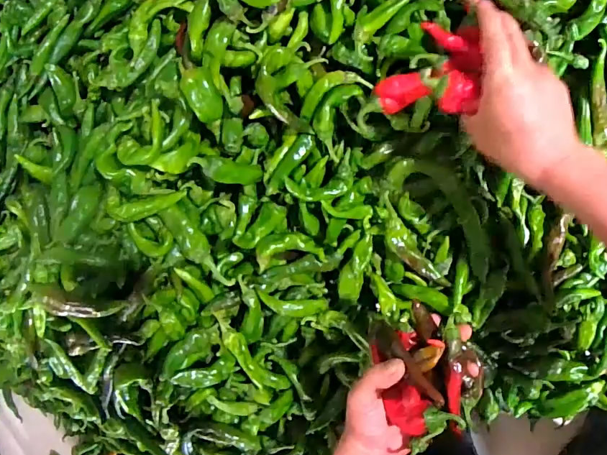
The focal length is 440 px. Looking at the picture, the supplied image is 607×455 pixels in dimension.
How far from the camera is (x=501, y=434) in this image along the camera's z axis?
0.515 metres

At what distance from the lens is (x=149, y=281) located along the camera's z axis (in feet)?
1.636

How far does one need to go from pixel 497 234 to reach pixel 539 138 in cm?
16.9

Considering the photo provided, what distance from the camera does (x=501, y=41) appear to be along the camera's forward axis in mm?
306

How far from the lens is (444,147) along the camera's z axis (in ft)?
1.451

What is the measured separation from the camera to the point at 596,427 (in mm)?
453

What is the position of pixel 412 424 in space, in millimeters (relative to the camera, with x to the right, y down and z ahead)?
(89, 173, 352)

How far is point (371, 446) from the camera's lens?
1.240 ft

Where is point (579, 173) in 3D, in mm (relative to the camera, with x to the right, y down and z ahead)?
(201, -46, 280)

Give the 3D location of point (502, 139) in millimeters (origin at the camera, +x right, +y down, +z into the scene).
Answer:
(148, -71, 310)

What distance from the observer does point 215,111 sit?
0.412 m

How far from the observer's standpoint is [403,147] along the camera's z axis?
48.2cm

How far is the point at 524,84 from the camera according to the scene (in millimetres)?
300
